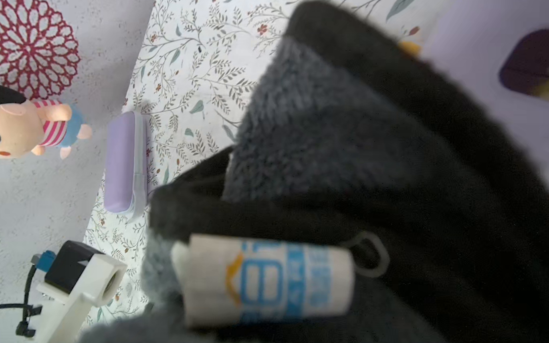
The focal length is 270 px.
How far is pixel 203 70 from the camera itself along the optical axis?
41.5cm

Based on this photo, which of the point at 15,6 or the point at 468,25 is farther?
the point at 15,6

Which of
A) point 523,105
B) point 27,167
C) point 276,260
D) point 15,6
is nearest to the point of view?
point 276,260

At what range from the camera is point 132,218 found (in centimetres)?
41.0

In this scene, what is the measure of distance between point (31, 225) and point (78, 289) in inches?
19.37

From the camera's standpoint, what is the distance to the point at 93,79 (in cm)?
51.2

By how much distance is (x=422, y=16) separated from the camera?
0.946ft

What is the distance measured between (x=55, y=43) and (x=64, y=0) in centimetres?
7.4

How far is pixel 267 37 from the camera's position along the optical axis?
0.365m

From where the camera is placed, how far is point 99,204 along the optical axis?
0.511m

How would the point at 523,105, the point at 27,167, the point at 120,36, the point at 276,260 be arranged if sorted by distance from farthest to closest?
1. the point at 120,36
2. the point at 27,167
3. the point at 523,105
4. the point at 276,260

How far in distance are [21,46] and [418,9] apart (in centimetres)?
59.3

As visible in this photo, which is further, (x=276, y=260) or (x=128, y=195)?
(x=128, y=195)

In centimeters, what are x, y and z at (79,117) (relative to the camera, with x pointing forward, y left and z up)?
(44.1, 36.1, 9.3)

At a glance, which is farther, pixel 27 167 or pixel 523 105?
pixel 27 167

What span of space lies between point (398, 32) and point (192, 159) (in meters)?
0.294

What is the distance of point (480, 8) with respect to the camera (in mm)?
184

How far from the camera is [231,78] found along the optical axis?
1.269 feet

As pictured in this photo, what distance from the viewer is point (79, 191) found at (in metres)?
0.557

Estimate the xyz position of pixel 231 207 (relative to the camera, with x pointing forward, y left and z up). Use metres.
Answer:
(0.061, 0.010, -0.008)

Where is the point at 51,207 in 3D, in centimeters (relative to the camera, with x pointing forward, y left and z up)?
(51.5, 48.8, -7.4)

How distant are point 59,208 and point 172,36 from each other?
1.412ft

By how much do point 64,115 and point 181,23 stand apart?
9.89 inches
